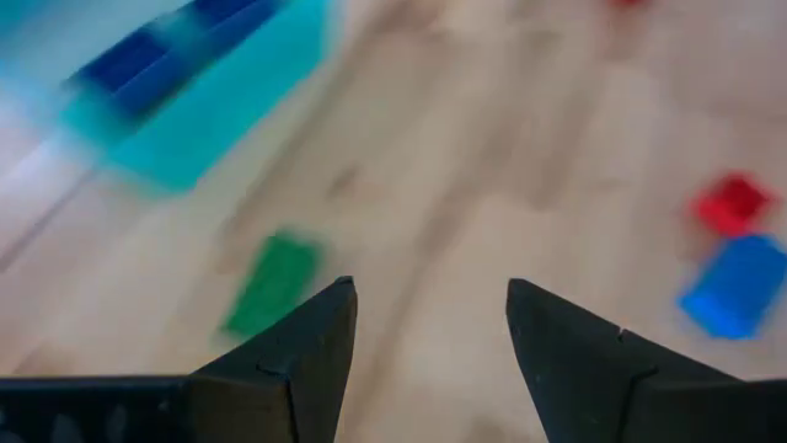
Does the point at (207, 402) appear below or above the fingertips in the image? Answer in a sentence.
In the image, the point at (207, 402) is below the fingertips.

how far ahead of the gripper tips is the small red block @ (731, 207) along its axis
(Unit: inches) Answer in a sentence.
The forward distance from the fingertips along the tool axis to the small red block @ (731, 207) is 5.5 in.

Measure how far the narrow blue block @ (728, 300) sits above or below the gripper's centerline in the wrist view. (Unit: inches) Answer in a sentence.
For the arm to point straight at the narrow blue block @ (728, 300), its up/down shift in the gripper's own frame is 2.4 in down.

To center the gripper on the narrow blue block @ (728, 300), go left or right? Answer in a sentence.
From the hand's current position, the narrow blue block @ (728, 300) is to the right.

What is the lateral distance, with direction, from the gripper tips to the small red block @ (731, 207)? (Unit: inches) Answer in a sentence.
Seen from the wrist camera, the small red block @ (731, 207) is offset from the fingertips by 7.8 in to the right.

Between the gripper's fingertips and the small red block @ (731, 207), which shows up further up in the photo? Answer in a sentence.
The small red block @ (731, 207) is further up in the photo.

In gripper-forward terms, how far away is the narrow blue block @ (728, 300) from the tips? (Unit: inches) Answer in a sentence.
In the pointing direction, the distance still to close between the jaws and the narrow blue block @ (728, 300) is 3.9 in.

